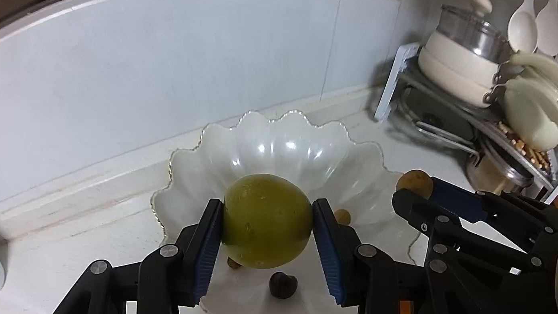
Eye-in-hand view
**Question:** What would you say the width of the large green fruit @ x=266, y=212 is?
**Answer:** Looks like 0.038 metres.

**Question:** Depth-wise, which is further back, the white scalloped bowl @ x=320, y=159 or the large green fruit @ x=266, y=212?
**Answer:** The white scalloped bowl is the more distant one.

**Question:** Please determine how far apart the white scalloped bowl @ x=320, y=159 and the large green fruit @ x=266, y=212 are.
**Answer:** They're about 0.253 metres apart.

